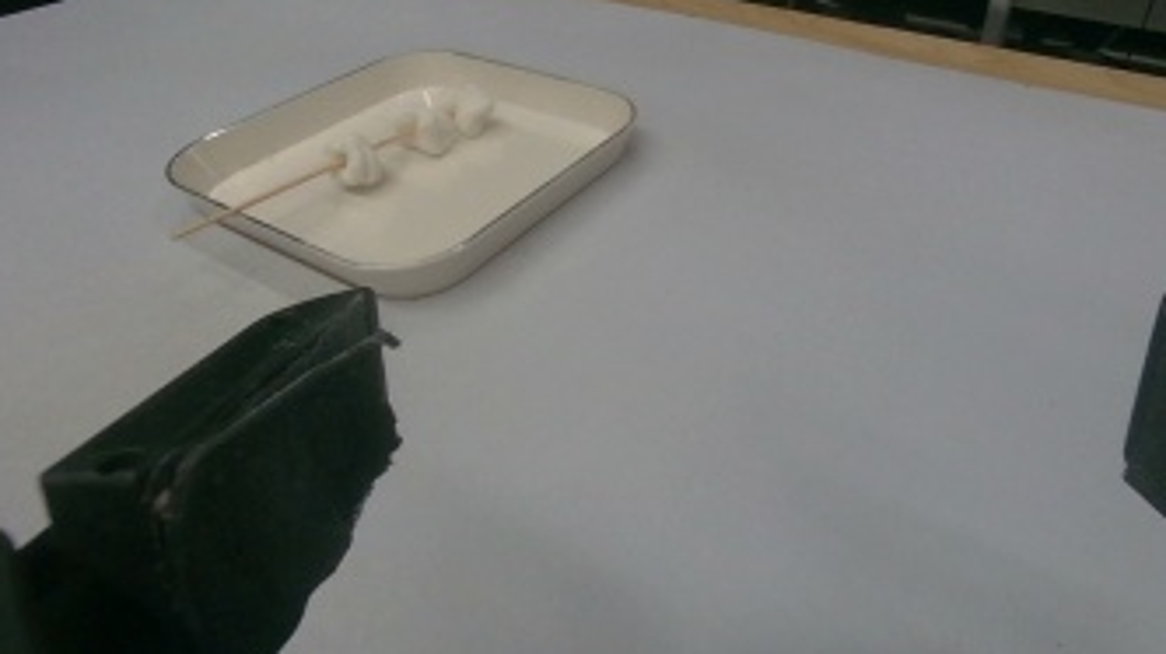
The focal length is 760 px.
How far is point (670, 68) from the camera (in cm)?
41.4
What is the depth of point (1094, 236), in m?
0.283
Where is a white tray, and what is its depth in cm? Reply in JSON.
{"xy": [404, 236], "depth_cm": 28.6}
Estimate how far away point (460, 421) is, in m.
0.217
